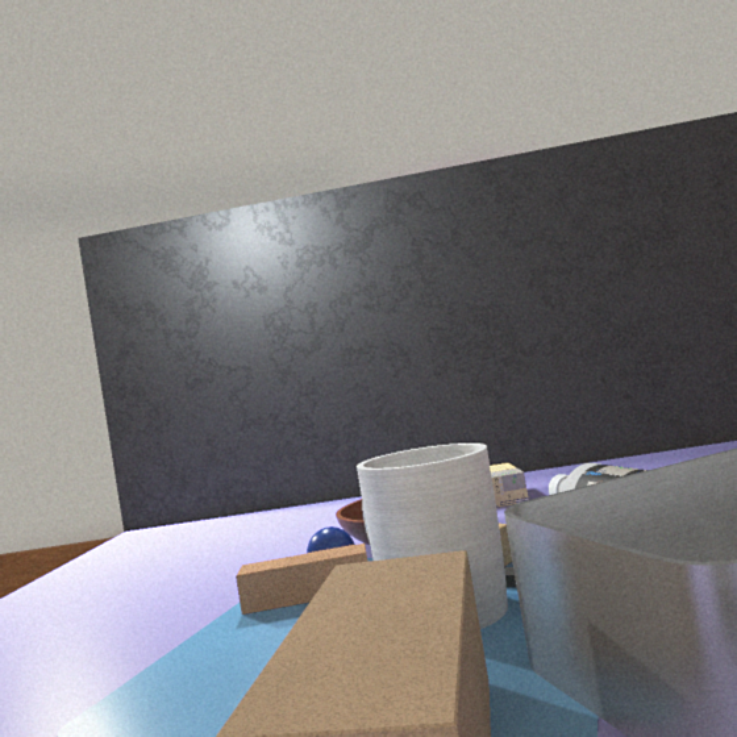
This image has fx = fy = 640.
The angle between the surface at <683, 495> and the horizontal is 90°.
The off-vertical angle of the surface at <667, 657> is 0°.
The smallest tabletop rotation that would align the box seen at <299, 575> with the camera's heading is 87°.
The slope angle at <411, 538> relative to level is 89°.
